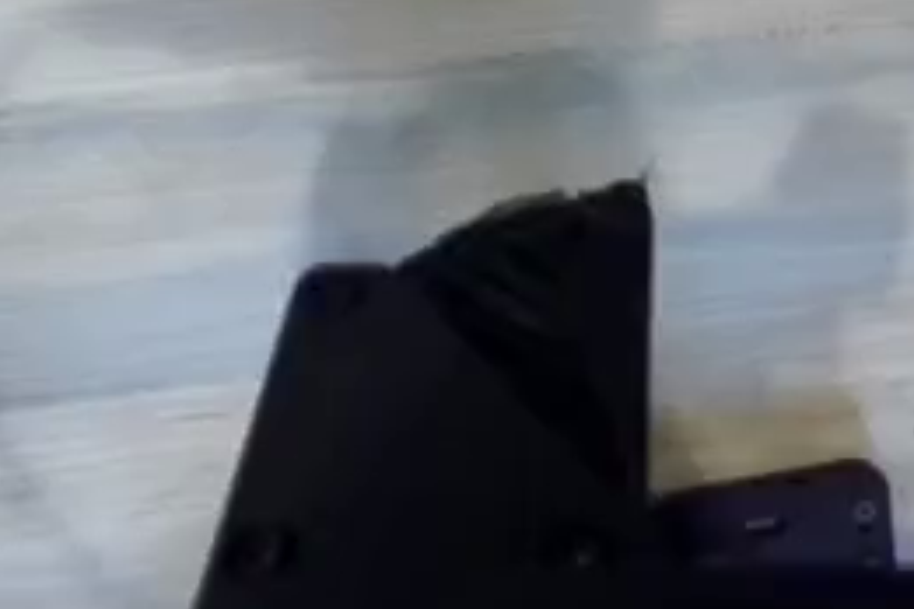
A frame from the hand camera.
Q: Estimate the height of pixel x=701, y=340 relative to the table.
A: 0.0 cm
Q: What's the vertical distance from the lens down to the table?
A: 40.6 cm
